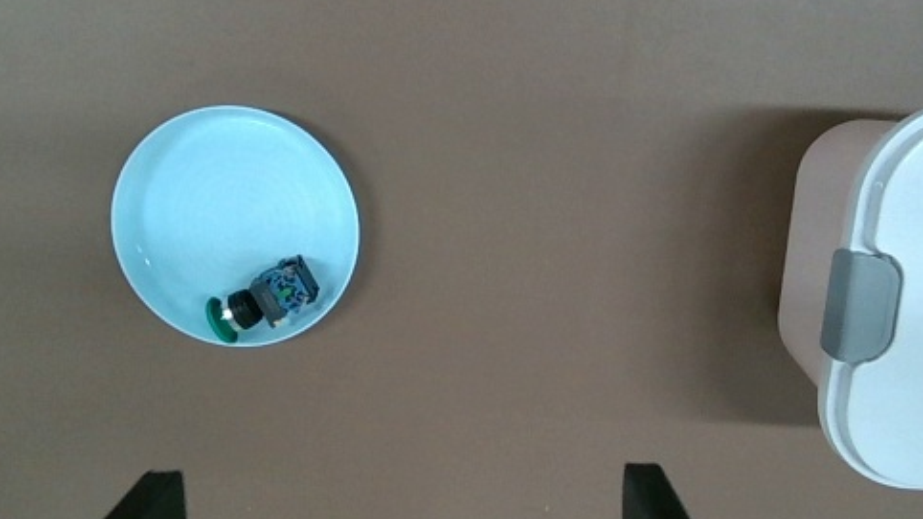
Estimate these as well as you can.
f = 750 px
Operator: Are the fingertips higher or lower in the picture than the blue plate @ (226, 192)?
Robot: In the picture, the fingertips appear lower than the blue plate @ (226, 192).
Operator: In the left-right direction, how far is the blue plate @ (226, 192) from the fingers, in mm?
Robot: 164mm to the left, approximately.
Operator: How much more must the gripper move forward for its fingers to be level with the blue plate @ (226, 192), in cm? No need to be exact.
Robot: 40cm forward.
